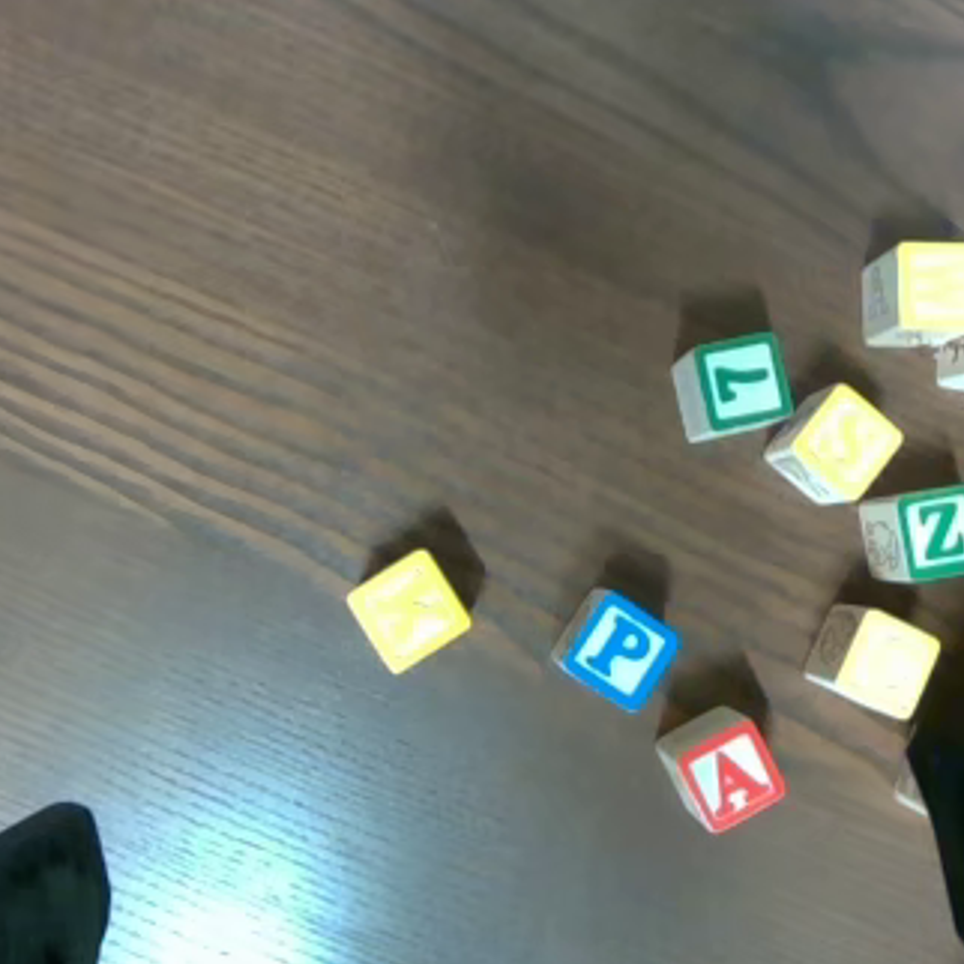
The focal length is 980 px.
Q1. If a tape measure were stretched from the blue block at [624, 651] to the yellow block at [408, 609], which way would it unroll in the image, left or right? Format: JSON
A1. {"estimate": "left"}

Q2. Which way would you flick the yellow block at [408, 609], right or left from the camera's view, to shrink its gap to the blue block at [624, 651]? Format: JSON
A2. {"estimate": "right"}

